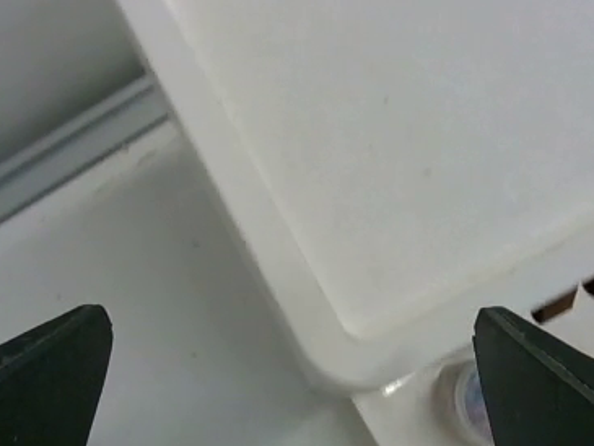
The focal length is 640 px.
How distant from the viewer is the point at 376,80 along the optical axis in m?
0.24

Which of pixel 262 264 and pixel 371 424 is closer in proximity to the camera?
pixel 262 264

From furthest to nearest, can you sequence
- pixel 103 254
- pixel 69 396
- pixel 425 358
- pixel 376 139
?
1. pixel 103 254
2. pixel 376 139
3. pixel 425 358
4. pixel 69 396

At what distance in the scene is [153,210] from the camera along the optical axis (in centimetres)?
47.9

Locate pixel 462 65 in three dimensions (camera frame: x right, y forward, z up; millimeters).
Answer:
(63, 241, 59)

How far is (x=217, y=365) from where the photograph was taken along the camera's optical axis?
0.45m

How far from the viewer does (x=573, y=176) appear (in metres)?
0.23

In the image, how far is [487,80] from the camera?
9.41 inches

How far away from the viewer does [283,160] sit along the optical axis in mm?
230

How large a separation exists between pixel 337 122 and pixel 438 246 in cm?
5.8

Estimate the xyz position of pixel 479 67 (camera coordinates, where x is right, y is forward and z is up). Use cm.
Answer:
(6.9, 24.1, 5.9)

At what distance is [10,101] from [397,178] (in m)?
0.37

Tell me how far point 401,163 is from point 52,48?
1.106 ft

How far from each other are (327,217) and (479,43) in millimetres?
91

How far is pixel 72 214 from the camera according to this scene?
1.575 feet

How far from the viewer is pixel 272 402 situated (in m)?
0.44

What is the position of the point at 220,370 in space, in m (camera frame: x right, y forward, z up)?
(-0.054, 0.445, -0.104)

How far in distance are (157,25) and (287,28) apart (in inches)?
1.93

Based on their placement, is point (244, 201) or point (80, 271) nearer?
point (244, 201)

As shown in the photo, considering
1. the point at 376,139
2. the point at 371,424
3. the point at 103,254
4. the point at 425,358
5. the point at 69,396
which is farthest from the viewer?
the point at 103,254

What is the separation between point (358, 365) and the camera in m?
0.20

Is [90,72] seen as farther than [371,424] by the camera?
Yes

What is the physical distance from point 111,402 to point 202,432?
0.221 ft
